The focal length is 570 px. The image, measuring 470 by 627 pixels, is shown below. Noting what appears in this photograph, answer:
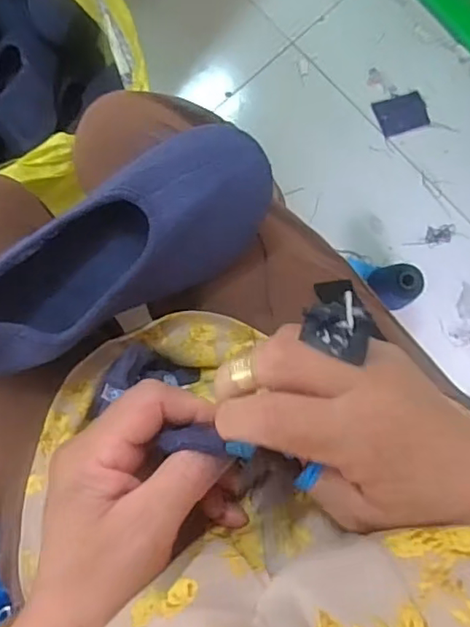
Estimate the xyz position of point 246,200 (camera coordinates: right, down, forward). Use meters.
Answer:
(0.007, -0.075, 0.374)

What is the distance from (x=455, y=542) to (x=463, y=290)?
757 millimetres

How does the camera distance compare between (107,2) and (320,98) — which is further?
(320,98)

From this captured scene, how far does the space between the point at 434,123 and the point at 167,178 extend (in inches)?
28.11

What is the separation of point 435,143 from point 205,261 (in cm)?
69.5

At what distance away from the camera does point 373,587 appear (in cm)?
20.2

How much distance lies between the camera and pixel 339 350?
0.24m

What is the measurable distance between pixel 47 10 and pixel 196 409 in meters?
0.70

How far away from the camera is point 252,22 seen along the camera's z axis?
96.1 cm

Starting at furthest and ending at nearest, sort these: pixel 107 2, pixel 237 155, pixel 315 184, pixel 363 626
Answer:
pixel 315 184
pixel 107 2
pixel 237 155
pixel 363 626

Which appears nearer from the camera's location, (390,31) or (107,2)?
(107,2)

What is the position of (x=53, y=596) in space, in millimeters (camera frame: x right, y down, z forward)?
(-76, 118, 235)

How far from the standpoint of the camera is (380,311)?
43.6cm

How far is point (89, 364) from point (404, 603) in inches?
11.24

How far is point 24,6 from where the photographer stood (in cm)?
76.7

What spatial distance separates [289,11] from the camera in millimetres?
950

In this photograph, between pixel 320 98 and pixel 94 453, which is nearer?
pixel 94 453

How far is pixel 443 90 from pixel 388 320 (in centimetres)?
66.9

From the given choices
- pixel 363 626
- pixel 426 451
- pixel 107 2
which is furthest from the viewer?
pixel 107 2

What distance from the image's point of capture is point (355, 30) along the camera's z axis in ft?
3.08

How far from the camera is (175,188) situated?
36.9 centimetres

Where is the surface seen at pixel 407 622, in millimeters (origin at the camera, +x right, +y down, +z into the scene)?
(56, 100, 190)

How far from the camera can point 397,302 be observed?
32.91 inches
